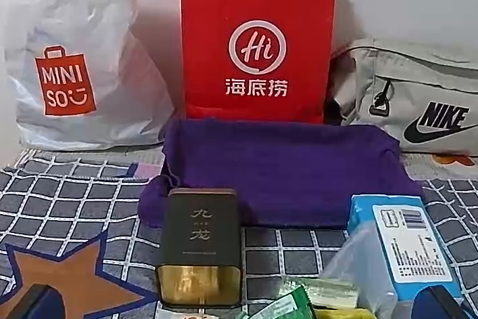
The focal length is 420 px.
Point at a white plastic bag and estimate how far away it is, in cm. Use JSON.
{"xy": [74, 52], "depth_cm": 50.9}
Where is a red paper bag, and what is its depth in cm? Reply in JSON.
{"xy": [257, 45], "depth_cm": 59.9}
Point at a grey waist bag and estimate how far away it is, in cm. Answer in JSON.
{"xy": [429, 99], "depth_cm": 62.3}
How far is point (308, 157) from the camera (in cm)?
63.6
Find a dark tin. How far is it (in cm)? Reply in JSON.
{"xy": [203, 245], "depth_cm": 38.3}
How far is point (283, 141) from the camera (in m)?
0.655
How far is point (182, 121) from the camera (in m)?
0.644
